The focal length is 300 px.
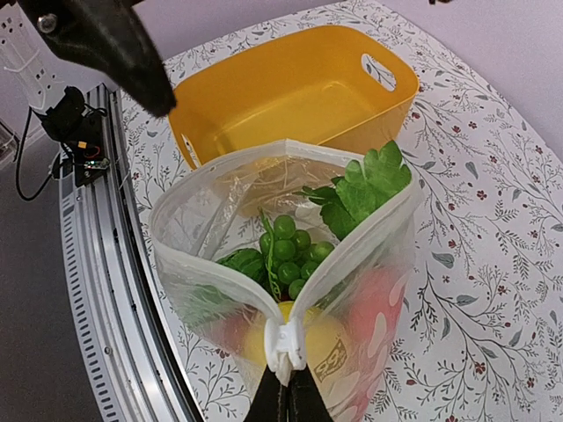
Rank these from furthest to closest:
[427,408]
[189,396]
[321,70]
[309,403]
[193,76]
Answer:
[321,70]
[193,76]
[189,396]
[427,408]
[309,403]

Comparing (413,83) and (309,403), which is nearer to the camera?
(309,403)

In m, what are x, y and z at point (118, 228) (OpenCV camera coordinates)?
(-0.255, 0.029, 0.418)

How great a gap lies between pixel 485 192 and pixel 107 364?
0.593m

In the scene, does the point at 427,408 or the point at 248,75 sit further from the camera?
the point at 248,75

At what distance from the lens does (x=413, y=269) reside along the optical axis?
341 millimetres

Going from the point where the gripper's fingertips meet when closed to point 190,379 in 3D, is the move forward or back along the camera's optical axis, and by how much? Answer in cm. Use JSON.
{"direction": "forward", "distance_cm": 21.8}

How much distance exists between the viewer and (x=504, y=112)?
0.443 metres

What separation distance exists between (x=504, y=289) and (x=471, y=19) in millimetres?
521

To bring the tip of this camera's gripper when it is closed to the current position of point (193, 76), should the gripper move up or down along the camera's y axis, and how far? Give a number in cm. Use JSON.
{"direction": "up", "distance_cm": 23.8}

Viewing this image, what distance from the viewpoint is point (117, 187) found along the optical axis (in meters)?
0.455

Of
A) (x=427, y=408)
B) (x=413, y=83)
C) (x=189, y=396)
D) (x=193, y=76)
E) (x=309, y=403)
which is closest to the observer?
(x=309, y=403)

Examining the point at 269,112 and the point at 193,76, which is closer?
the point at 193,76

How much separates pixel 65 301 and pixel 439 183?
0.595 m

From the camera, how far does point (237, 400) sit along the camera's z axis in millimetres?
296

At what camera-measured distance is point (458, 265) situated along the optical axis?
0.337 metres

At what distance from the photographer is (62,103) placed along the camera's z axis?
384 millimetres

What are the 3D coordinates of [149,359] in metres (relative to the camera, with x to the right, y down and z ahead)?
(-0.171, 0.191, 0.325)

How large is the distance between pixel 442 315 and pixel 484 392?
0.120 metres

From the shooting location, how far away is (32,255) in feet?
1.359

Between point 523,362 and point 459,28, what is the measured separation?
0.630 m

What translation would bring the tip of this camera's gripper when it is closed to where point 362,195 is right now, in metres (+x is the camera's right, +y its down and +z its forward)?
(0.048, -0.061, 0.088)

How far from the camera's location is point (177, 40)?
621 millimetres

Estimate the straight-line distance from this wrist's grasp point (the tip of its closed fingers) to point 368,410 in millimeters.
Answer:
269

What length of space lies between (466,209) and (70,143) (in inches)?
25.86

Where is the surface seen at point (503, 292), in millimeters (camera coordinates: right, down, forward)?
(291, 109, 311)

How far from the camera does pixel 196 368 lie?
1.040ft
